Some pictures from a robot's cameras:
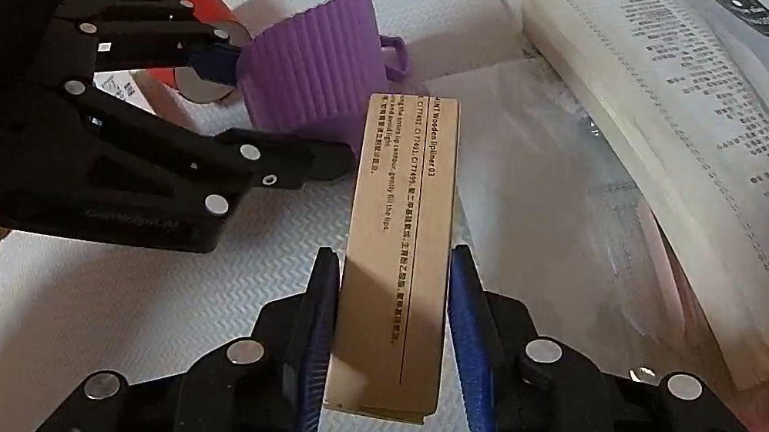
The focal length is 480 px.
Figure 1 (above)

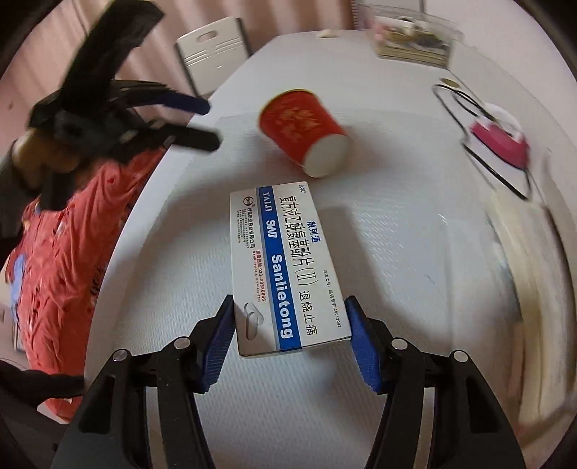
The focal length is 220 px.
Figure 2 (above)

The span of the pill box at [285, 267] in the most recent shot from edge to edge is 6 centimeters.
